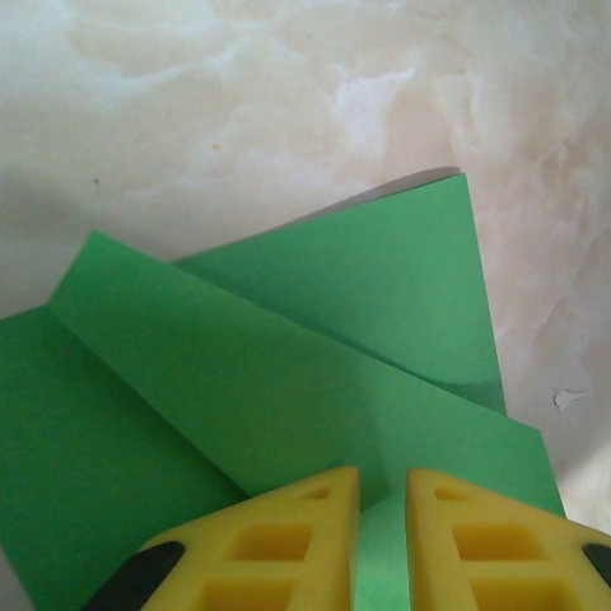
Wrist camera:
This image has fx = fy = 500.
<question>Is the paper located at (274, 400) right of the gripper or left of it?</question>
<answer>Left.</answer>
